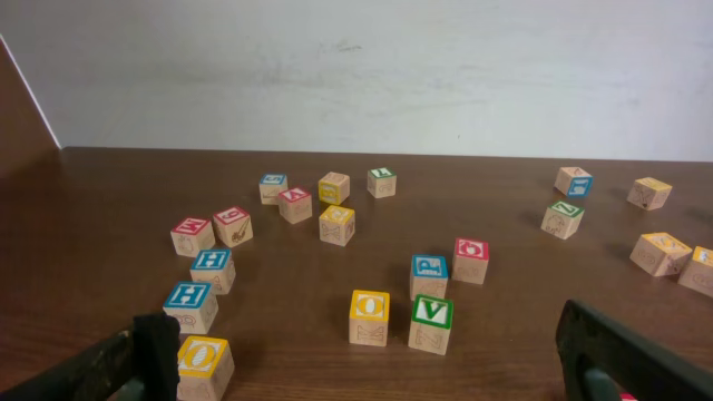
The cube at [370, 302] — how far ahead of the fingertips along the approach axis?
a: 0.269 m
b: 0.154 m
b
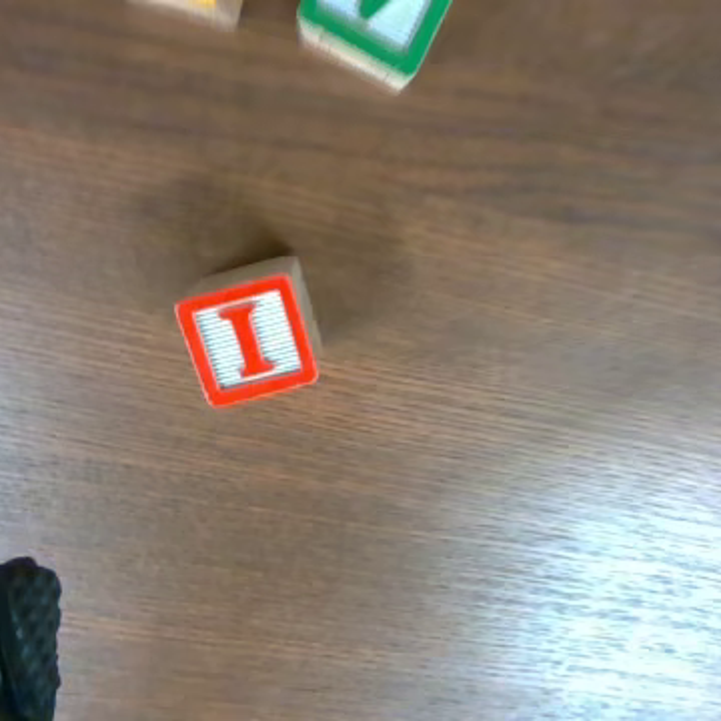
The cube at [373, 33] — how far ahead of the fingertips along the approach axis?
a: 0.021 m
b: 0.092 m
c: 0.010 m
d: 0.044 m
b
